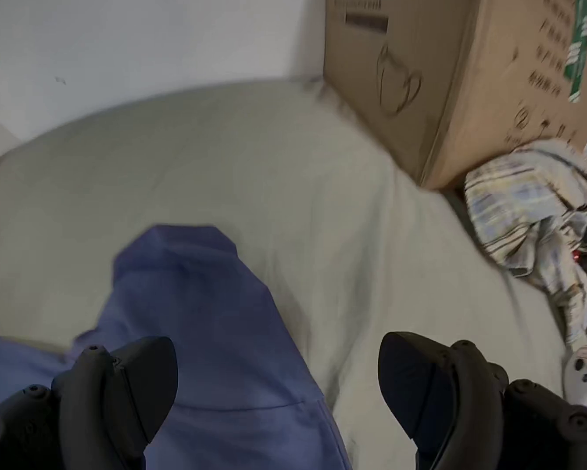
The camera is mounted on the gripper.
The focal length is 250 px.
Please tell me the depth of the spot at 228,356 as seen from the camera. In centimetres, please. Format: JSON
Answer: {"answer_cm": 17.2}
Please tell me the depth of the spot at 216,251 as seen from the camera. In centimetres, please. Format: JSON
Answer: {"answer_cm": 22.1}
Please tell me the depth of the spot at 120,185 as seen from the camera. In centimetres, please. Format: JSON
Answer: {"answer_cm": 32.2}
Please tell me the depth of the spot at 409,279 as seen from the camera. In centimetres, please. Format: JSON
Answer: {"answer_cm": 23.0}
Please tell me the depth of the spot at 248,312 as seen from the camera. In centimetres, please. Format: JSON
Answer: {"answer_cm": 19.7}
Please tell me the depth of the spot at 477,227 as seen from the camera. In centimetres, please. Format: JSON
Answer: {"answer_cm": 25.6}
